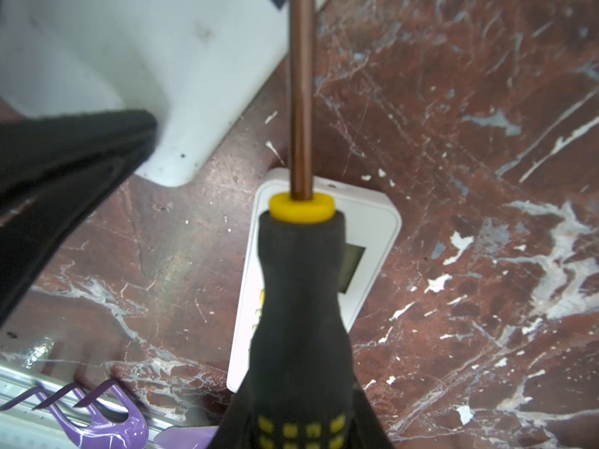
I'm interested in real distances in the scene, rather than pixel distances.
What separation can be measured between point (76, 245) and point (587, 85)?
21.4 centimetres

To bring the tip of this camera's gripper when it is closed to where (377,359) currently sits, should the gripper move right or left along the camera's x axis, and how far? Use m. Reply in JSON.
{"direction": "right", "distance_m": 0.051}

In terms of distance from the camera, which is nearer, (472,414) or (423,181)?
(423,181)

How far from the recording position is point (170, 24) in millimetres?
64

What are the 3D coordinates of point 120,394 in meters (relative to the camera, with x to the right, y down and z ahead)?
(-0.130, 0.116, 0.181)

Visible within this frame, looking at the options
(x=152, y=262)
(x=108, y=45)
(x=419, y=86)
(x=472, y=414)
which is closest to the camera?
(x=108, y=45)

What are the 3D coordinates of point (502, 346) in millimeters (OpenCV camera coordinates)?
(121, 68, 151)

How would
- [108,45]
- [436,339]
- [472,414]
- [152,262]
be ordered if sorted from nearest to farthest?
[108,45] < [152,262] < [436,339] < [472,414]

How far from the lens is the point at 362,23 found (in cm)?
7.8

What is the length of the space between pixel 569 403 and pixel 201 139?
0.281m

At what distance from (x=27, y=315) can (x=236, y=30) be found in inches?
7.63

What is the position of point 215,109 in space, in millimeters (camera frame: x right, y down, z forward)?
(-26, -33, 77)

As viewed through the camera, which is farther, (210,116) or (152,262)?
(152,262)

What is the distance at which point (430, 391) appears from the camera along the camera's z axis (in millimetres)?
176

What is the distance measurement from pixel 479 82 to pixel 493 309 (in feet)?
0.359

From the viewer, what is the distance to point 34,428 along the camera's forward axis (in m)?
0.213

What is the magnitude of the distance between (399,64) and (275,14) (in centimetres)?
4.2

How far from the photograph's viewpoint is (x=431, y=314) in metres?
0.139

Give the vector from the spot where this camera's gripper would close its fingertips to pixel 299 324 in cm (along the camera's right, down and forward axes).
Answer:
(0.2, -3.2, -4.2)

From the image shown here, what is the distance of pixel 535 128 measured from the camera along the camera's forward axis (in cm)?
9.2

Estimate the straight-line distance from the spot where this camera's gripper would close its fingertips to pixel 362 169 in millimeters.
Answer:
77

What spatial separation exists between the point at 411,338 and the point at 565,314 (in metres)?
0.080

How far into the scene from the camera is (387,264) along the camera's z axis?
12.4cm

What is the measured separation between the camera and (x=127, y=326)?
0.150 metres

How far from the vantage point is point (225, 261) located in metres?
0.125

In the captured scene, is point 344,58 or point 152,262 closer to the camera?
point 344,58

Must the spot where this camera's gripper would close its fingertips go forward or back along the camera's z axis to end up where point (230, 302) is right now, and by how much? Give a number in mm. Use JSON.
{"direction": "forward", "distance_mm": 44}
